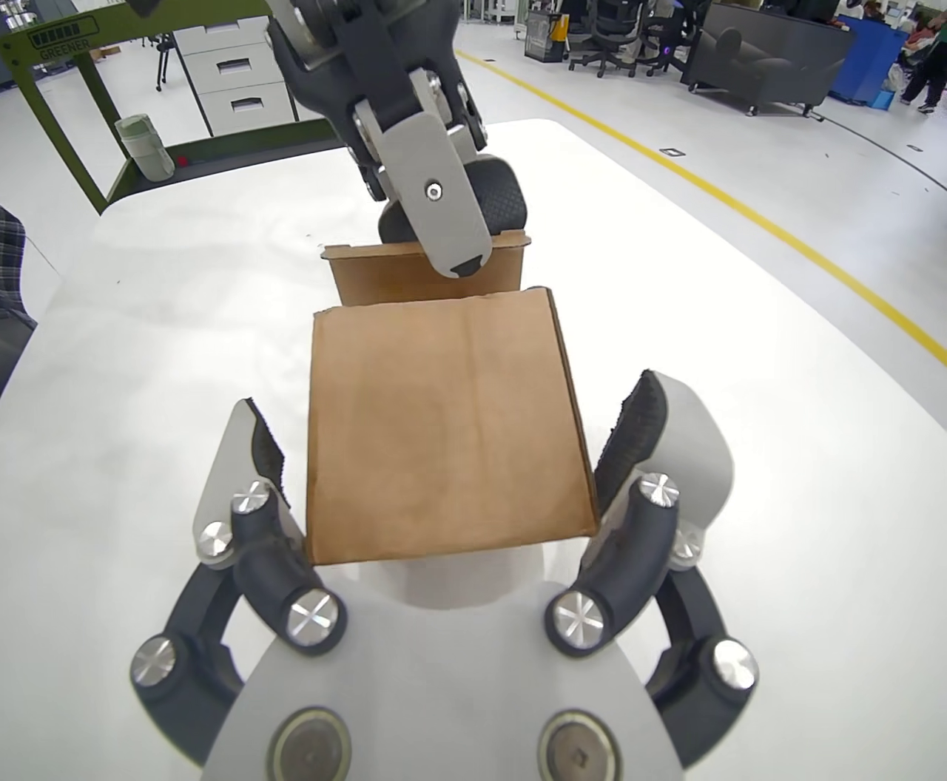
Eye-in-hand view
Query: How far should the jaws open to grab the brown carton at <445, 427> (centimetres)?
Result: 7.7 centimeters
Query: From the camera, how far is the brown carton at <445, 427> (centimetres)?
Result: 10.1 centimeters
